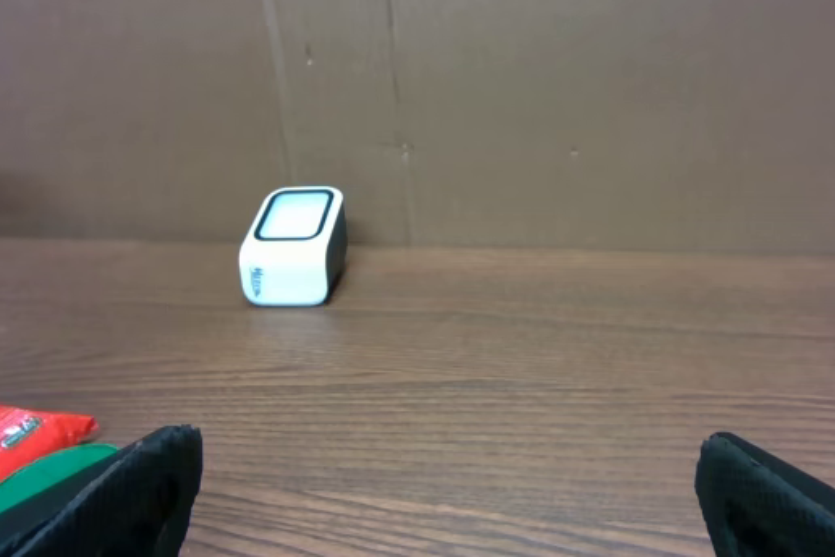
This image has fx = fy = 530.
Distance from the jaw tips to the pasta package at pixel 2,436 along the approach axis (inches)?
Around 7in.
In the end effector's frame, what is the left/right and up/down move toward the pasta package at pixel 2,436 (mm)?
Left: 277mm / down: 160mm.
